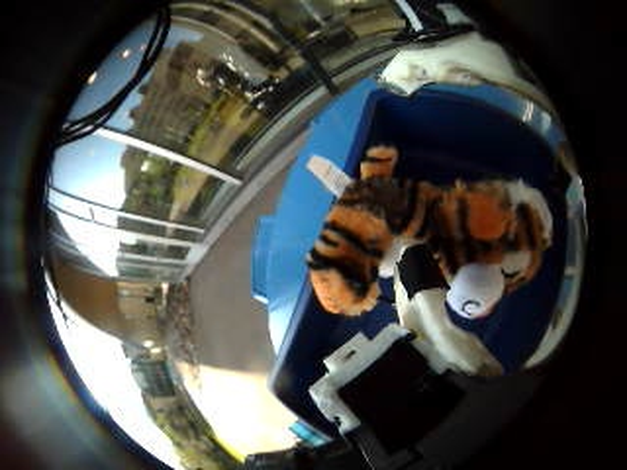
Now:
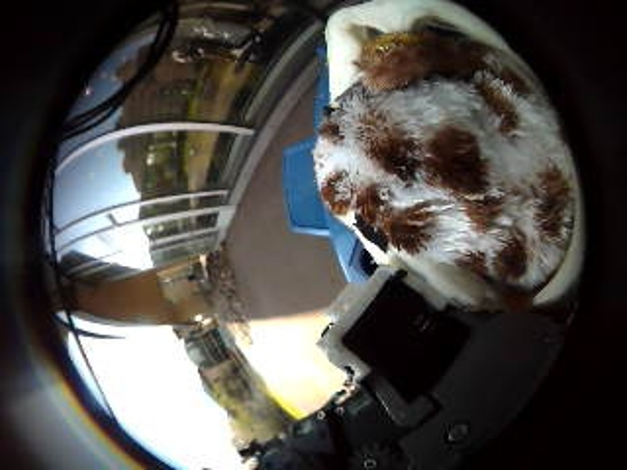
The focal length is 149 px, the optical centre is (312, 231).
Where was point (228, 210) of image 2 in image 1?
[200, 248]
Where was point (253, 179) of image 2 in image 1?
[231, 226]
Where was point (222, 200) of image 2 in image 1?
[197, 237]
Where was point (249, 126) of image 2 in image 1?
[238, 177]
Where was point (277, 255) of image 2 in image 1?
[238, 308]
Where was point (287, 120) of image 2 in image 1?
[273, 180]
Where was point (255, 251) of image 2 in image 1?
[217, 298]
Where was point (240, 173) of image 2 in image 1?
[219, 217]
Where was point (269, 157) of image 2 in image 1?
[250, 210]
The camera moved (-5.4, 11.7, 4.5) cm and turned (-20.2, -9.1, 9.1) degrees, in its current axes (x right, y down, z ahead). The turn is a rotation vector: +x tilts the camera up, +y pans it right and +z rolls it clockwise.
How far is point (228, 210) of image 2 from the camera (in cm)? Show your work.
Match in image 1: (200, 248)
Lens distortion: too large to triangulate
Estimated depth ≈ 243.4 cm
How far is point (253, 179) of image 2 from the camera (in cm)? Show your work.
Match in image 1: (231, 226)
Lens distortion: too large to triangulate
Estimated depth ≈ 190.7 cm
